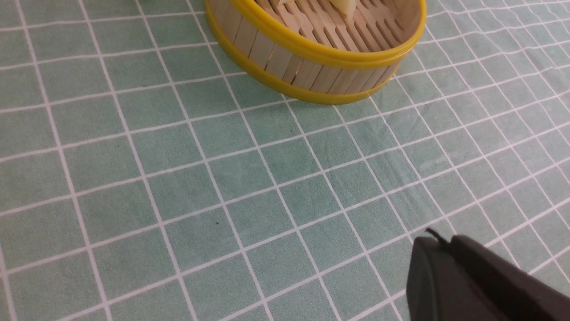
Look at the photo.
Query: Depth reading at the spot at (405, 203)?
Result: 36.9 cm
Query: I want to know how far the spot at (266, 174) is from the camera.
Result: 33.6 cm
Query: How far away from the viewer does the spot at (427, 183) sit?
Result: 39.0 cm
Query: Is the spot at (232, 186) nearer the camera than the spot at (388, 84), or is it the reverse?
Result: The spot at (232, 186)
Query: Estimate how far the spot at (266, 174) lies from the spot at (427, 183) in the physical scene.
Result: 16.3 cm
